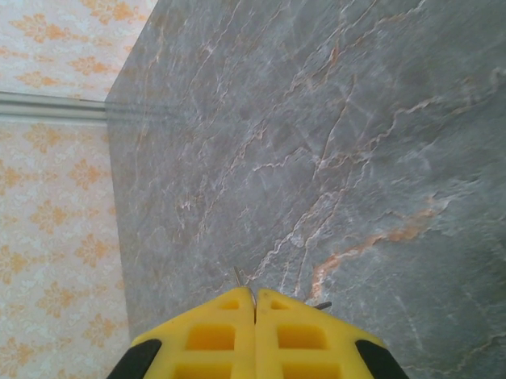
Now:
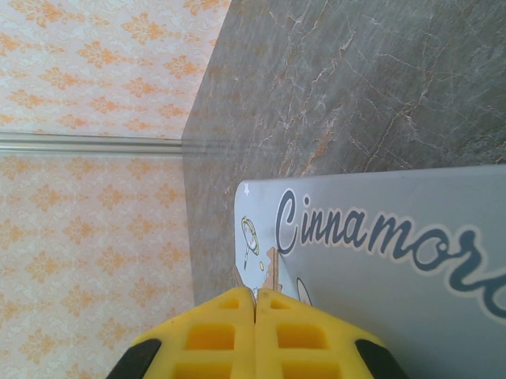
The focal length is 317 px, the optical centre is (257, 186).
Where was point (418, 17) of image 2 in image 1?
out of view
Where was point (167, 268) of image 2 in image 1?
[89, 267]
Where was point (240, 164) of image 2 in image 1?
[213, 181]
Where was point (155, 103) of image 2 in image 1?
[66, 54]
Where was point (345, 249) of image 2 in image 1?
out of view
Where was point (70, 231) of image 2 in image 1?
out of view
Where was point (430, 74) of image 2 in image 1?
out of view
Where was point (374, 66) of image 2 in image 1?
out of view
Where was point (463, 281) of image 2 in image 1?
out of view
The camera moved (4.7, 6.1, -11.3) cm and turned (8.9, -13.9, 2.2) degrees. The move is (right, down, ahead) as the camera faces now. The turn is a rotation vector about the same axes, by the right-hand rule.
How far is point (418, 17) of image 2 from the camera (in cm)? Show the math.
Match in image 1: out of view, so can't triangulate
Estimated depth ≈ 14.6 cm
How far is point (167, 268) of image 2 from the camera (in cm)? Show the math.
Match in image 1: (89, 267)
Lens distortion: small
With the camera's turn undone = (89, 267) rotated by (-8.9, 13.9, -2.2) degrees = (176, 317)
Disparity in y = 317 - 268 = 49 px
Pixels from centre = 317 - 186 = 131 px
Depth = (focal length × move down - pixels from centre × move ahead) / disparity = (317 × 6.1 - 131 × (-11.3)) / 49 = (1933.7 - (-1480.3)) / 49 = 3414 / 49 = 69.7 cm
